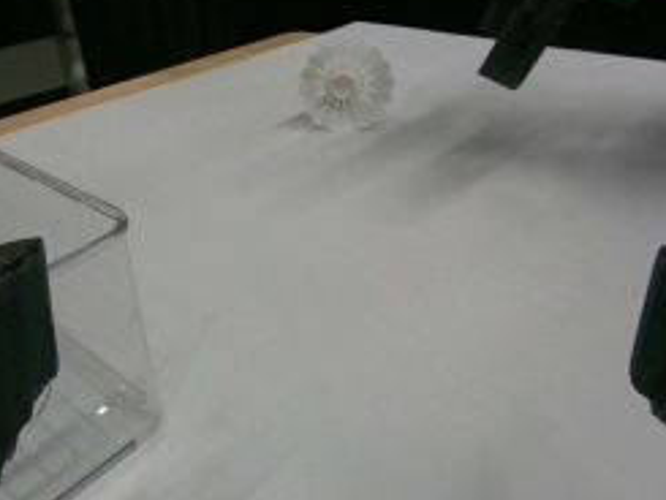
Input: gripper aperture needed for the translucent white plastic shuttlecock?
a: 0.03 m
b: 0.06 m
c: 0.01 m
d: 0.02 m
Output: b
Input: Depth to the translucent white plastic shuttlecock, please.
a: 0.62 m
b: 0.28 m
c: 0.42 m
Output: c
